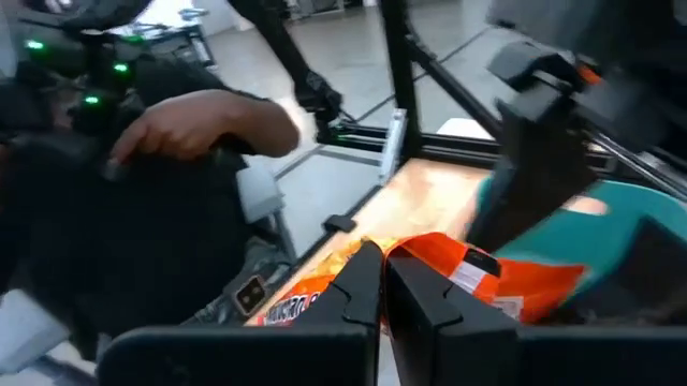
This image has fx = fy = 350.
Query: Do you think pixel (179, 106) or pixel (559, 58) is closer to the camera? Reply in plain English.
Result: Pixel (559, 58) is closest.
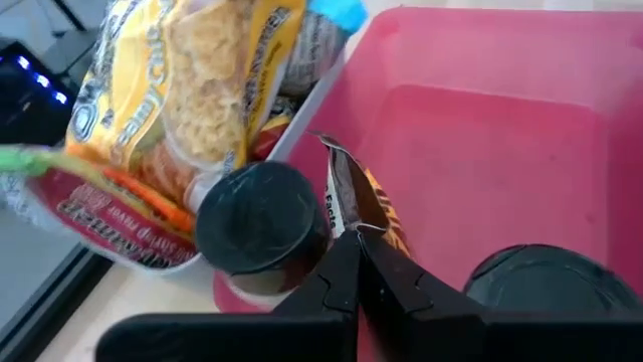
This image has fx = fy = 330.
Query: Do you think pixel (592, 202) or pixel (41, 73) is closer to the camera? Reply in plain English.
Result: Pixel (592, 202) is closest.
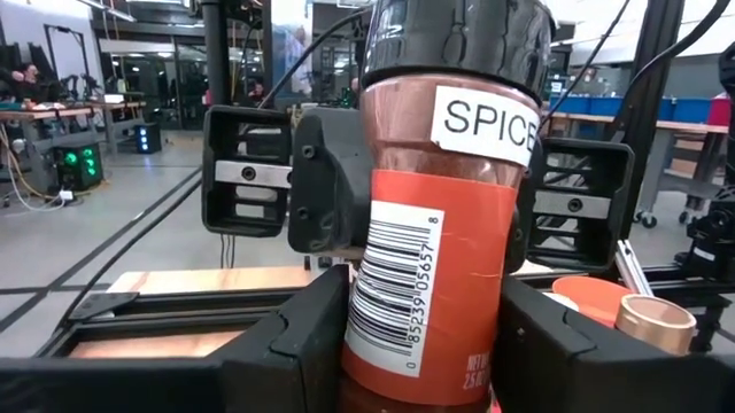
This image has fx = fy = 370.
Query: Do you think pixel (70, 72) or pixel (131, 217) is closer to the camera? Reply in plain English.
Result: Pixel (131, 217) is closest.
